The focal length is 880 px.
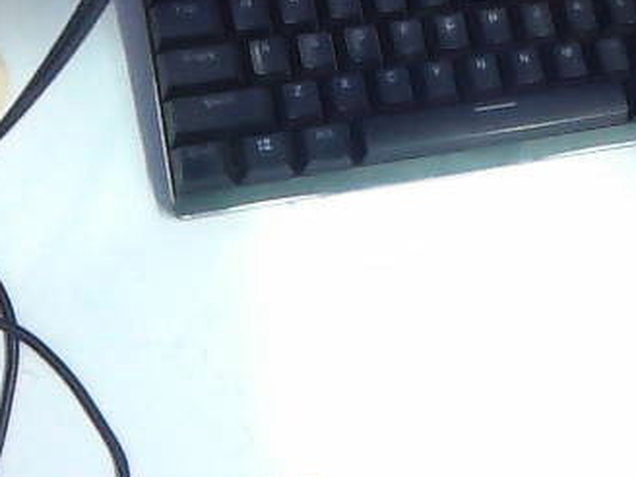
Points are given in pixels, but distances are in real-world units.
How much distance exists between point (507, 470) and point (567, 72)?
0.535 ft

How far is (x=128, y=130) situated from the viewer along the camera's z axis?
1.205 feet

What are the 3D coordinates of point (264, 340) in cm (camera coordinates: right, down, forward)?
(-2.1, 4.0, 35.8)

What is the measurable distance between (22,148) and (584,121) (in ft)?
0.750

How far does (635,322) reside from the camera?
14.85 inches

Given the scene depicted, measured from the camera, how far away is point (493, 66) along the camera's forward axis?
1.150 feet

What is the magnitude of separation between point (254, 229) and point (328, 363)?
2.43 inches

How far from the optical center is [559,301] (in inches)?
14.76

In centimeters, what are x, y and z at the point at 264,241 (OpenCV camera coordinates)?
(-2.2, 0.1, 36.5)

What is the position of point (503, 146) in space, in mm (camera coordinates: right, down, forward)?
(77, -38, 358)

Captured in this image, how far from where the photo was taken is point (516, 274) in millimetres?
375

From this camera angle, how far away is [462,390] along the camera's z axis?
1.193 ft

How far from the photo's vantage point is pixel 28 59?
1.206 feet

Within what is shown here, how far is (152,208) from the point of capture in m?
0.363

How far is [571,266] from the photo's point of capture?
0.378 metres

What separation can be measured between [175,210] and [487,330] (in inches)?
5.41

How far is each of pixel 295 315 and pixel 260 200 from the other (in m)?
0.049
